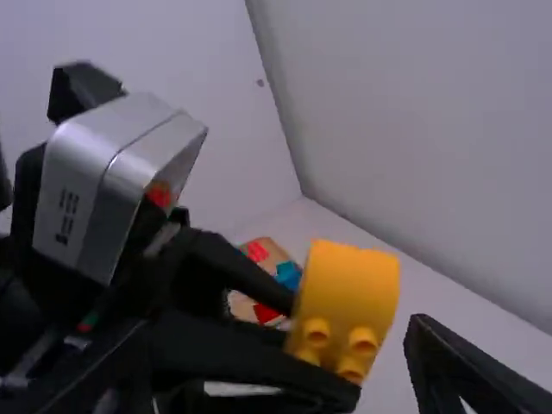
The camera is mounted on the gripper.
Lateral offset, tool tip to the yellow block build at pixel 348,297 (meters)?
I'd say 0.023 meters to the right.
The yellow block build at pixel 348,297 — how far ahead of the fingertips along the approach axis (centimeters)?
Around 1.8 centimeters forward.
